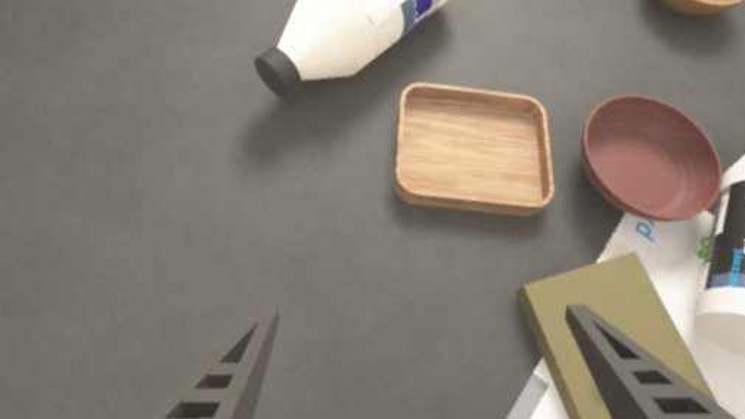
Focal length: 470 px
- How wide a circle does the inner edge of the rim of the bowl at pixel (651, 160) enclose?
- roughly 3.5 inches
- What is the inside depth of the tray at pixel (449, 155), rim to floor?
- roughly 0.5 inches
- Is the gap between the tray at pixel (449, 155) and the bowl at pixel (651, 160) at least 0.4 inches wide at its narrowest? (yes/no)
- yes
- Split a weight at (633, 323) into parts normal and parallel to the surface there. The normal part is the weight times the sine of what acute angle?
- roughly 90 degrees
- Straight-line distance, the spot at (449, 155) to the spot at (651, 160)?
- roughly 5.7 inches
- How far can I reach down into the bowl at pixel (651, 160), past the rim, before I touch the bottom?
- roughly 0.9 inches
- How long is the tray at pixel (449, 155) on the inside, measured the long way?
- roughly 3.8 inches
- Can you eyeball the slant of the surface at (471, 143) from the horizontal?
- roughly 0 degrees
